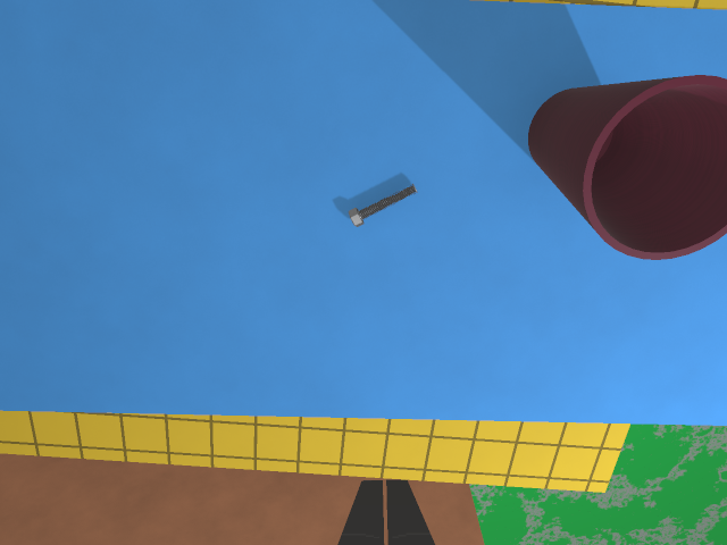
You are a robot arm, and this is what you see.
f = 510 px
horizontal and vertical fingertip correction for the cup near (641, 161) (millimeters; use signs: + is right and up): (+127, +43)
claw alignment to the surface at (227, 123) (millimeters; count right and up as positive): (-81, +57)
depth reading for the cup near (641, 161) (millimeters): 250
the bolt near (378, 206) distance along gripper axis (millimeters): 188
